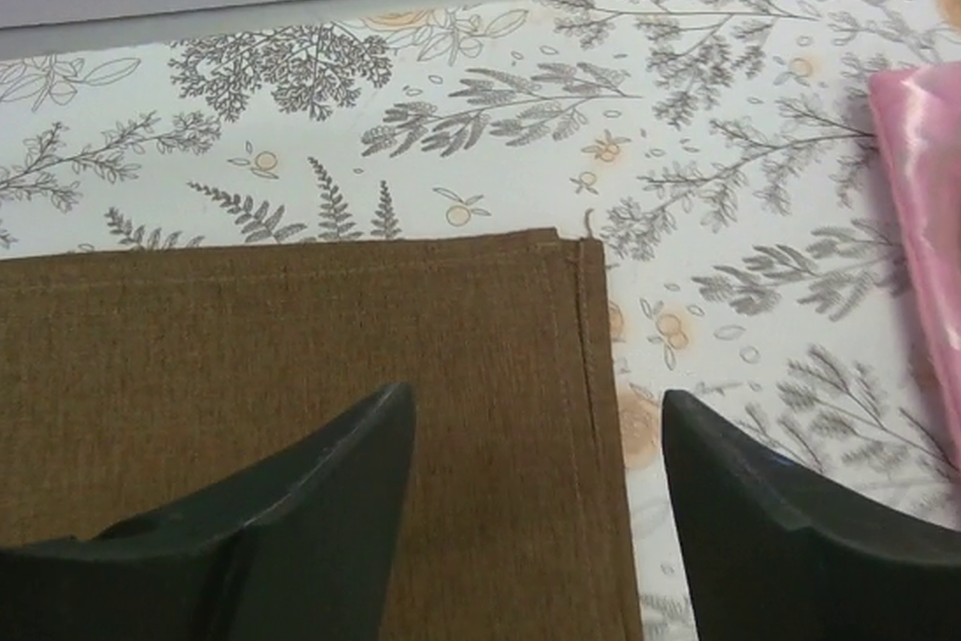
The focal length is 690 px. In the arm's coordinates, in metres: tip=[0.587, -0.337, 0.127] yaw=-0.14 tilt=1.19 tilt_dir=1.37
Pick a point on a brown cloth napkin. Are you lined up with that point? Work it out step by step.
Brown cloth napkin: at (155, 371)
Spot straight below the gripper: (498, 454)
Offset right in the image: about -0.116 m
Offset up in the image: about 0.025 m
Image right, in the arm's axes = (cos(yaw), sin(yaw)) = (cos(-0.14), sin(-0.14)) = (0.990, -0.140)
Image up, in the arm's axes = (-sin(yaw), cos(yaw)) = (0.140, 0.990)
Move = offset right * image right + offset up * image up = -0.116 * (0.990, -0.140) + 0.025 * (0.140, 0.990) = (-0.111, 0.041) m
Goal = tip + move = (0.587, -0.337) + (-0.111, 0.041) = (0.476, -0.296) m
Distance to move = sqrt((-0.111)^2 + 0.041^2) = 0.118 m
Lined up (within 0.02 m)? 0.118 >= 0.02, so no
